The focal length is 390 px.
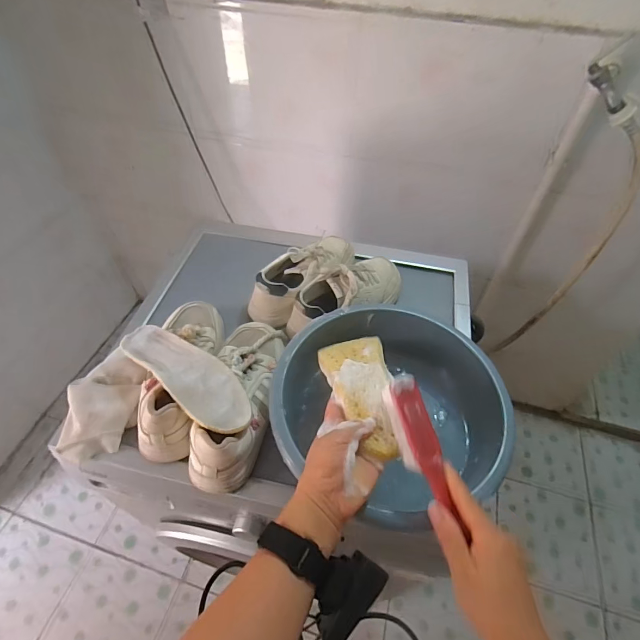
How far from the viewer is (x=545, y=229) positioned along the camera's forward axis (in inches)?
39.96

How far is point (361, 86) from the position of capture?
2.983ft

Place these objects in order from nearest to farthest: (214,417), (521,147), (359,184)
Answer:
(214,417), (521,147), (359,184)

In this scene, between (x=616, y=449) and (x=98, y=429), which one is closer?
(x=98, y=429)

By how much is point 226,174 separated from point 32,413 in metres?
1.088

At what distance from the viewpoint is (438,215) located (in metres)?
1.069

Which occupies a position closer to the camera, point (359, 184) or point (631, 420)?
point (359, 184)

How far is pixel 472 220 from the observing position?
3.411ft

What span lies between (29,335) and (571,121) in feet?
5.494

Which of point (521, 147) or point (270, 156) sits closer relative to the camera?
point (521, 147)

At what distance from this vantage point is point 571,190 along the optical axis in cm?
92.1

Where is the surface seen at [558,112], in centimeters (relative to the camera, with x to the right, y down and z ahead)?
(49.1, -42.8, 79.6)

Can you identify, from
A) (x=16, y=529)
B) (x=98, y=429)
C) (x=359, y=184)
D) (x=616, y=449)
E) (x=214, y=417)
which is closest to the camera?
(x=214, y=417)

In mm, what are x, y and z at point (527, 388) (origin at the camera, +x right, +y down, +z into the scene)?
(824, 272, 1536)

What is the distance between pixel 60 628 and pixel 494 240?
1.603 metres

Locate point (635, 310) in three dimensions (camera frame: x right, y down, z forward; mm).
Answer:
(963, -29, 1179)

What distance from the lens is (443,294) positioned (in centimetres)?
75.8

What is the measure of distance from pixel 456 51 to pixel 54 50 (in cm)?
112.3

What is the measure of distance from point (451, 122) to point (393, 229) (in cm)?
31.1

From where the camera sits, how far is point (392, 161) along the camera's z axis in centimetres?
101.0

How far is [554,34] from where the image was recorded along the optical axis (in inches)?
27.89

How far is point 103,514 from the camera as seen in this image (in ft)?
4.422

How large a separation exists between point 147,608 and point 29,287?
42.36 inches
